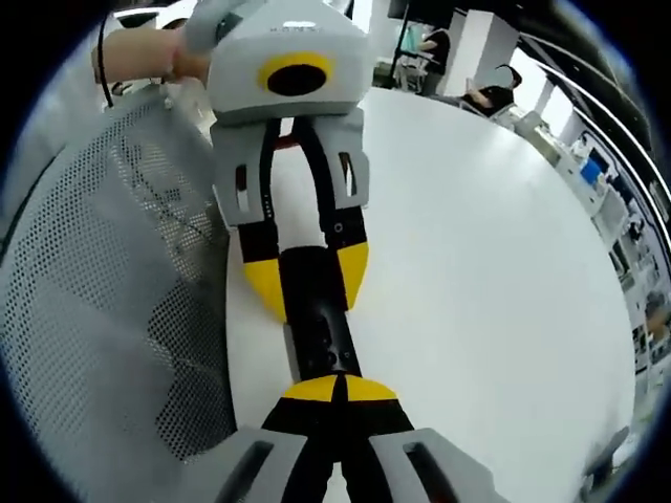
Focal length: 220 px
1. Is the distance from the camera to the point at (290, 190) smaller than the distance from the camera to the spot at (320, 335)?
nope
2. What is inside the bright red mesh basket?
The mesh basket is grey, not red, and it's not clear that anything is inside it.
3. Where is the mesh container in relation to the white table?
The mesh container is next to the white table, on its left side.
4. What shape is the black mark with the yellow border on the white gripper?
Oval
